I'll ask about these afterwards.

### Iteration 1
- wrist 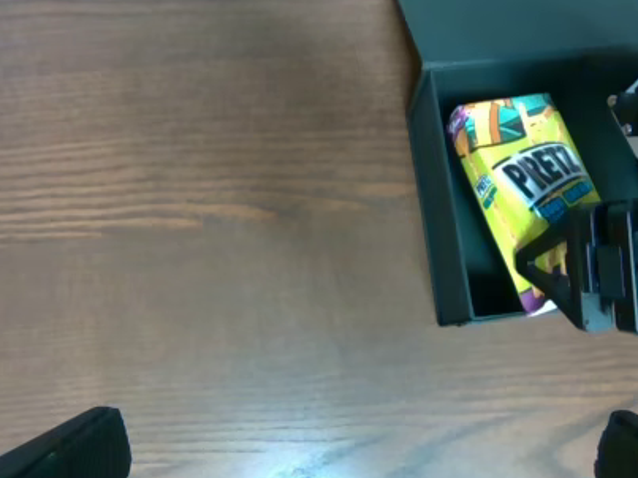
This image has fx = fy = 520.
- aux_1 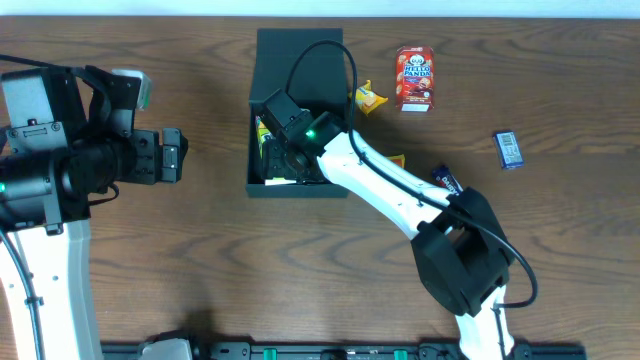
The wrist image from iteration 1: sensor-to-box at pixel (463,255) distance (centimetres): 33.9

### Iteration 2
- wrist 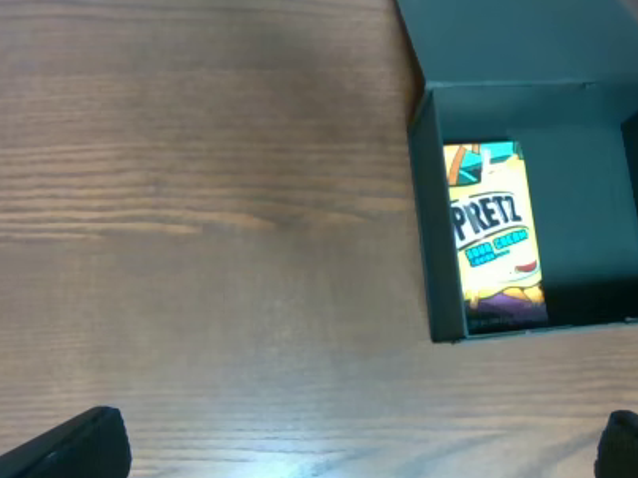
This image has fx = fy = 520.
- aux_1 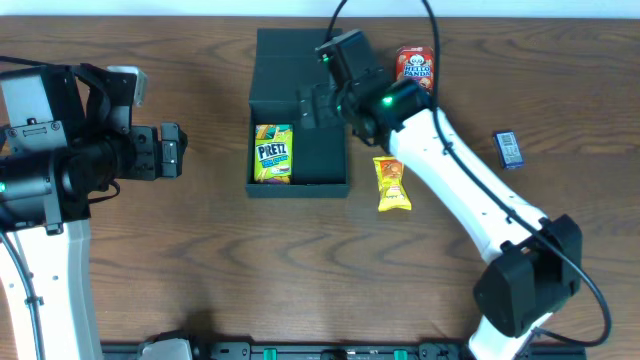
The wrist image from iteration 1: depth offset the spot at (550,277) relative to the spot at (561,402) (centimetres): -10.2
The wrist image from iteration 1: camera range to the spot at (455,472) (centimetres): 38.4
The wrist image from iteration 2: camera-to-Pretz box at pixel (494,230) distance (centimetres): 39.2
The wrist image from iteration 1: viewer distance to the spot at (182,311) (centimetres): 41.1
